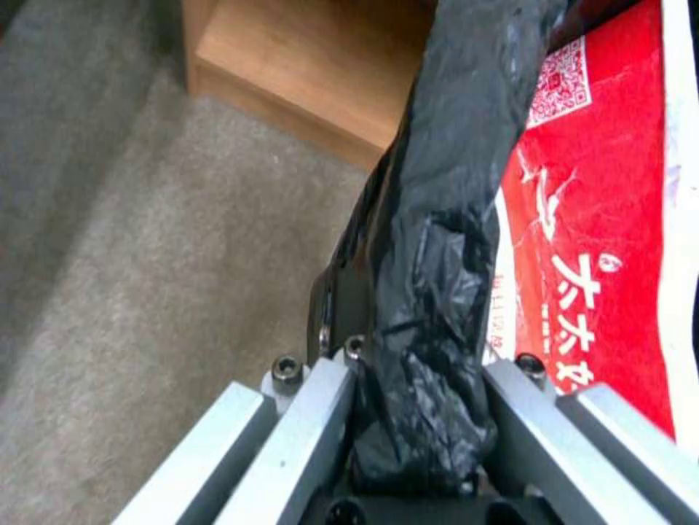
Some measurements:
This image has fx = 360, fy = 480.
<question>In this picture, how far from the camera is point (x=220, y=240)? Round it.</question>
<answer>Approximately 50cm.</answer>
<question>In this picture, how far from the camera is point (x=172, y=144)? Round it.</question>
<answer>Approximately 51cm.</answer>
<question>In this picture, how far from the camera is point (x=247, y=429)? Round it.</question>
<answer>Approximately 8cm.</answer>
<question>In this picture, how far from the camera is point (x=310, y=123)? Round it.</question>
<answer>Approximately 55cm.</answer>
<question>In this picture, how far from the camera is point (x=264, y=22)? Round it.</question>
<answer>Approximately 53cm.</answer>
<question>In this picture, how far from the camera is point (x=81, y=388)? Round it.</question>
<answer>Approximately 40cm.</answer>
